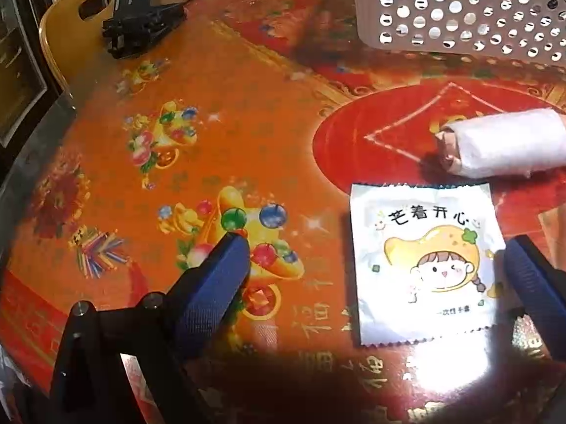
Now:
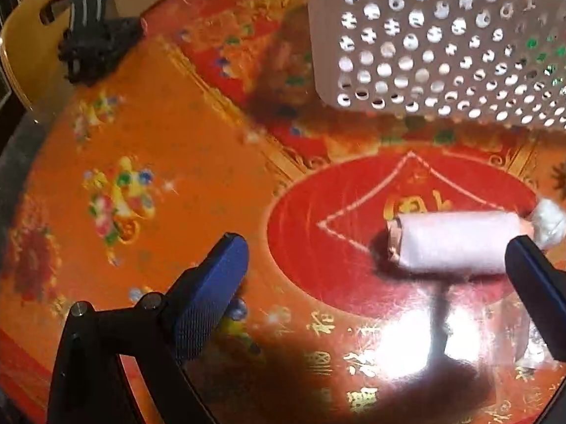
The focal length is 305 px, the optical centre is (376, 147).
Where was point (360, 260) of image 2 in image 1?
[408, 167]
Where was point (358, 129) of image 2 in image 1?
[400, 66]
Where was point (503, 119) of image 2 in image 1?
[534, 56]
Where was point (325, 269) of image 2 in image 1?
[372, 175]
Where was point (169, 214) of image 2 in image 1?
[211, 139]
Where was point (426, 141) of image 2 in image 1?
[465, 76]
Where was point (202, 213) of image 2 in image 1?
[247, 135]
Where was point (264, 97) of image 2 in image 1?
[308, 48]
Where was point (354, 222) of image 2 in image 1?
[401, 135]
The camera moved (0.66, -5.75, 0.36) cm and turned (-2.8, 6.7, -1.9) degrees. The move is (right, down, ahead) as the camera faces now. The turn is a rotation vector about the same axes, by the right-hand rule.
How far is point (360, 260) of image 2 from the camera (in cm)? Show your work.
Same point in image 1: (408, 167)
Lens distortion: small
With the camera's turn undone = (408, 167) rotated by (2.8, -6.7, 1.9) degrees = (372, 152)
Parallax in y = 152 − 260 = -108 px
Pixels from centre = 152 − 147 = 5 px
Depth = (focal length × move down − pixels from centre × move ahead) ÷ parallax = (305 × (-5.75) − 5 × 0.36) ÷ (-108) = (-1753.75 − 1.8) ÷ (-108) = -1755.55 ÷ (-108) = 16.3 cm
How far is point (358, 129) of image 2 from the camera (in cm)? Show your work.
Same point in image 1: (400, 66)
Lens distortion: small
With the camera's turn undone = (400, 66) rotated by (2.8, -6.7, 1.9) degrees = (367, 50)
Parallax in y = 50 − 129 = -79 px
Pixels from centre = 50 − 147 = -97 px
Depth = (focal length × move down − pixels from centre × move ahead) ÷ parallax = (305 × (-5.75) − (-97) × 0.36) ÷ (-79) = (-1753.75 − (-34.92)) ÷ (-79) = -1718.83 ÷ (-79) = 21.8 cm
